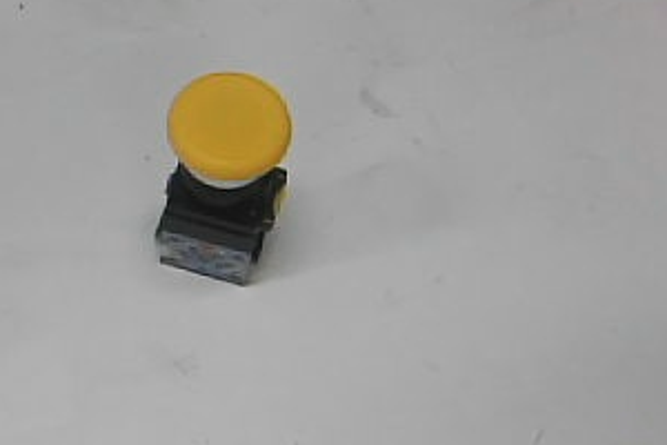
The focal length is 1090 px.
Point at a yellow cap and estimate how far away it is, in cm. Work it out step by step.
Position in the image: (227, 123)
Opposite edges: (170, 126), (290, 126)
Size in the image = 290 - 170 = 120 px
Real size ≈ 3.6 cm
Depth = focal length * real size / size in the image = 1090 * 3.6 / 120 = 32.7 cm
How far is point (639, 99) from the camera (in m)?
0.430
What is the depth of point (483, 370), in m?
0.382
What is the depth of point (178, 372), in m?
0.377
